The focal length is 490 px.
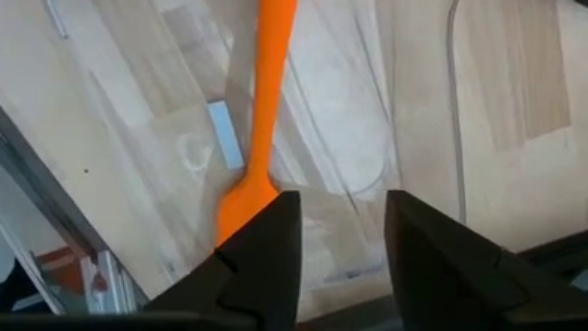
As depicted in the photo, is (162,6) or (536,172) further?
(536,172)

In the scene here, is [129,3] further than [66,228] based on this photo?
No

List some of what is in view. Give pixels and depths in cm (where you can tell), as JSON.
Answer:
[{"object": "clear tray", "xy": [130, 45]}, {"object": "orange spatula", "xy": [265, 92], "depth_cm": 24.3}]

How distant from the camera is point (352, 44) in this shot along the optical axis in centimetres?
23.5

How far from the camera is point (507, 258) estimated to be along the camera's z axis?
7.1cm

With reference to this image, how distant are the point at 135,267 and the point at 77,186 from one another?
64 mm

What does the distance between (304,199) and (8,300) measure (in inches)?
13.78

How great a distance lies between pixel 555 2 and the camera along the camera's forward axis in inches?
8.99

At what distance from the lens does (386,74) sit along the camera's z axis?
24.5 cm

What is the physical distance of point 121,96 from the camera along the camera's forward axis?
9.59 inches

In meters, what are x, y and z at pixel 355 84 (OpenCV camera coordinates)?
(0.031, -0.041, 0.247)

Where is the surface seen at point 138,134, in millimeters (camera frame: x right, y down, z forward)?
(-81, -17, 255)

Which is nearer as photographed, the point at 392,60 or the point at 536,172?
the point at 392,60

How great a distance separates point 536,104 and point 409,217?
206mm

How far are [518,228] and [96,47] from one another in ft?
0.859

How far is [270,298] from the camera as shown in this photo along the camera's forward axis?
70 millimetres

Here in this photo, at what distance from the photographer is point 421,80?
0.811ft

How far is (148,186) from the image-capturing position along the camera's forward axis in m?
0.273
